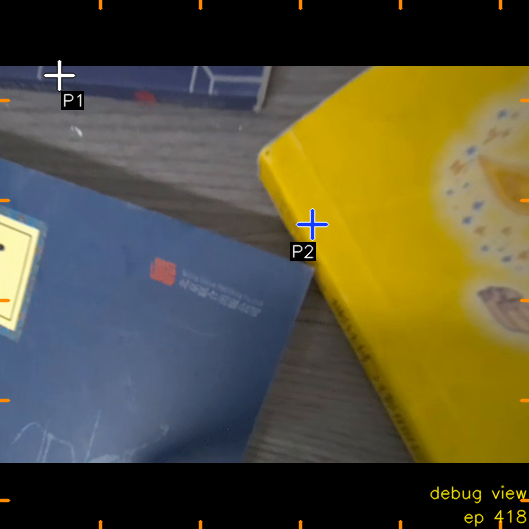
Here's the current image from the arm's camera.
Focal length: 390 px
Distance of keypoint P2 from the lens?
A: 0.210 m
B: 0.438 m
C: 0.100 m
C: 0.100 m
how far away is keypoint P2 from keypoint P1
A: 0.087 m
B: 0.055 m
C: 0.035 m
A: 0.087 m
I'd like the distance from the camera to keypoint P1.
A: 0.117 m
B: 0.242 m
A: 0.117 m
